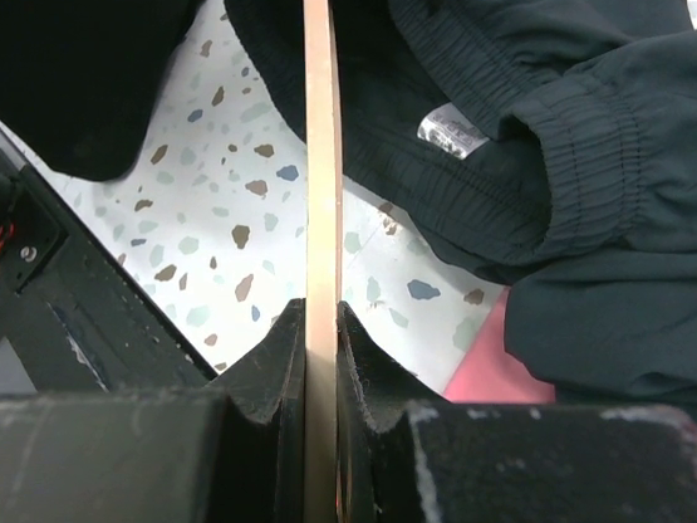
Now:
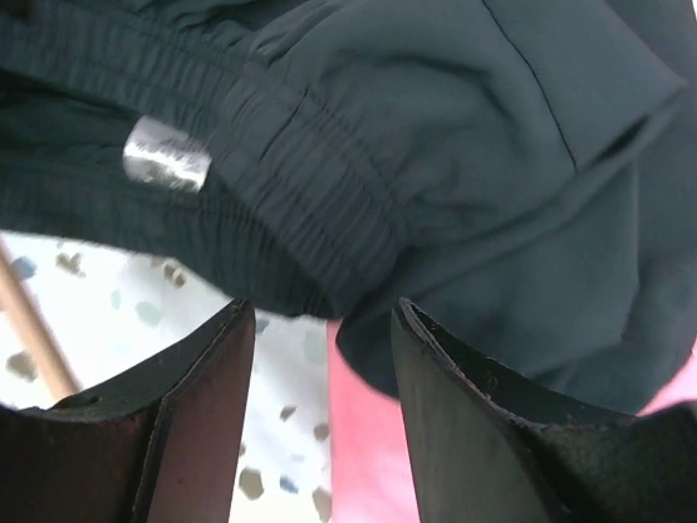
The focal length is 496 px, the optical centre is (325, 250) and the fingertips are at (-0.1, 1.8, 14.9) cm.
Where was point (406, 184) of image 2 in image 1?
[655, 169]
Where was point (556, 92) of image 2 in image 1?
out of view
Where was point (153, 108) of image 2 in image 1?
[465, 104]
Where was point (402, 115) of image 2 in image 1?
[680, 108]
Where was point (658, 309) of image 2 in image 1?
out of view
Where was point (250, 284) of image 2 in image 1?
[461, 239]
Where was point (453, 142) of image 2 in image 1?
out of view
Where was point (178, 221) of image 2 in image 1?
[433, 177]
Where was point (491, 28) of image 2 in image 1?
out of view
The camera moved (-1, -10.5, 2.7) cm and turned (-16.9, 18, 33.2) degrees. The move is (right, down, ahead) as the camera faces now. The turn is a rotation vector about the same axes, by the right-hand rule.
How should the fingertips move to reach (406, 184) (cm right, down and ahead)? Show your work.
Match in image 1: (655, 169)
Lens distortion: small
Without the rotation = (655, 169) rotated by (16.9, -18, -33.2) degrees = (364, -99)
Parallax in y = -99 - 184 = -283 px
Pixels from centre = -99 - 250 = -349 px
Depth = (focal length * move down - pixels from centre * move ahead) / parallax = (496 * (-10.5) - (-349) * 2.7) / (-283) = (-5208 - (-942.3)) / (-283) = -4265.7 / (-283) = 15.1 cm
Right of the camera = (x - centre x) * depth / focal length = (406 - 325) * 15.1 / 496 = 2.5 cm
Down from the camera = (y - centre y) * depth / focal length = (184 - 250) * 15.1 / 496 = -2.0 cm
From the fingertips = (right, down, depth) - fingertips = (2.5, -2.0, 15.1) - (-0.1, 1.8, 14.9) = (2.6, -3.8, 0.2) cm
Is that point where the fingertips would close? no
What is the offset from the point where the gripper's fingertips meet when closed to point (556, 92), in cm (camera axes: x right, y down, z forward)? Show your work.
Match in image 1: out of view, so can't triangulate
Depth ~ 13.1 cm
Right of the camera = (x - centre x) * depth / focal length = (556 - 325) * 13.1 / 496 = 6.1 cm
Down from the camera = (y - centre y) * depth / focal length = (92 - 250) * 13.1 / 496 = -4.2 cm
From the fingertips = (right, down, depth) - fingertips = (6.1, -4.2, 13.1) - (-0.1, 1.8, 14.9) = (6.2, -6.0, -1.8) cm
Is that point where the fingertips would close? no
